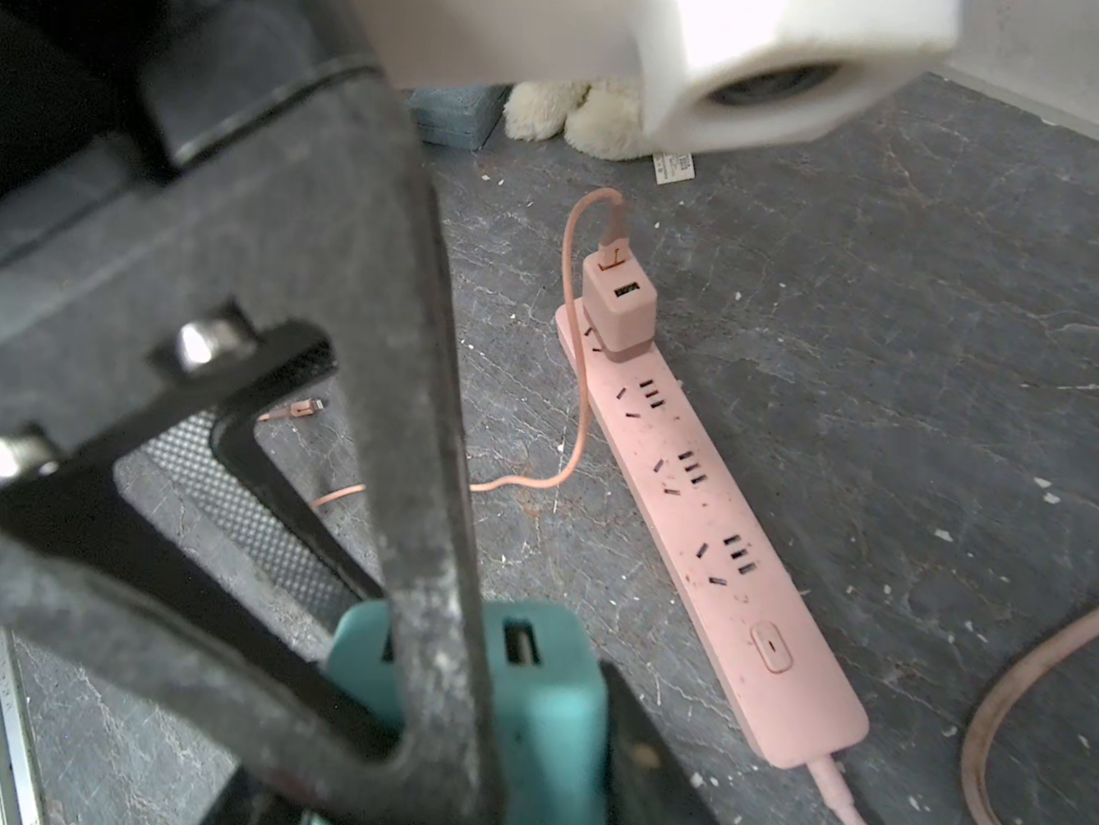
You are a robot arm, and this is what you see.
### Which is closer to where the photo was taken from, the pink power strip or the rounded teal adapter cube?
the rounded teal adapter cube

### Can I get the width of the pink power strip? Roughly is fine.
47mm

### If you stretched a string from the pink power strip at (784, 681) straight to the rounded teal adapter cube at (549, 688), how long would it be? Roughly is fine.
219mm

